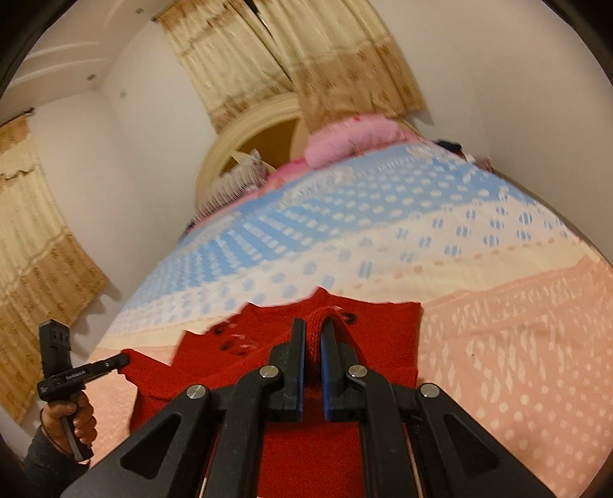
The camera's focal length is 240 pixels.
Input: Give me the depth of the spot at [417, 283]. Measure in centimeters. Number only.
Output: 30.2
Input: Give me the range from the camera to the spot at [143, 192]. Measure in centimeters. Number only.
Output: 193.6
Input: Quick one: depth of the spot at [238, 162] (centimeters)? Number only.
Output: 168.5
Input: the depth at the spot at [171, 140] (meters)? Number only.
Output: 1.649
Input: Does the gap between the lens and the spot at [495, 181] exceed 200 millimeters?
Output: Yes.
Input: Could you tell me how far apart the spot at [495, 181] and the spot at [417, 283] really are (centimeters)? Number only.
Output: 39.3
